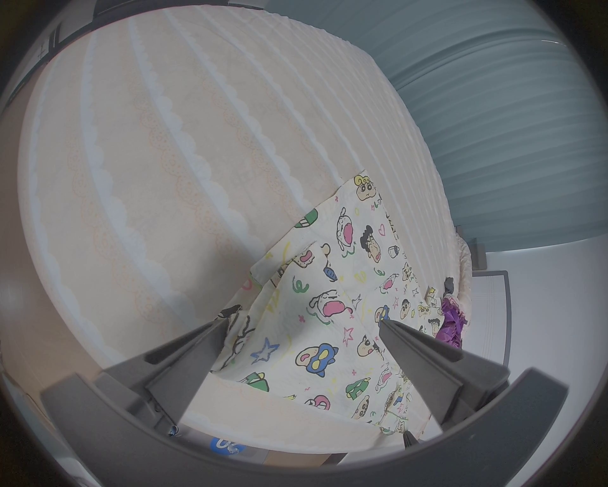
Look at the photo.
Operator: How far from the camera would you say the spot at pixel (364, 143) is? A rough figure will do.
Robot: From the viewpoint of this photo, the spot at pixel (364, 143) is 286mm away.
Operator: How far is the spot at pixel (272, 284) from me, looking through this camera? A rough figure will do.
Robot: Relative to the camera, the spot at pixel (272, 284) sits at a depth of 137mm.
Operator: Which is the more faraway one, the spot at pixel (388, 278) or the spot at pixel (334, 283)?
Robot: Of the two, the spot at pixel (388, 278) and the spot at pixel (334, 283), the farther is the spot at pixel (388, 278).
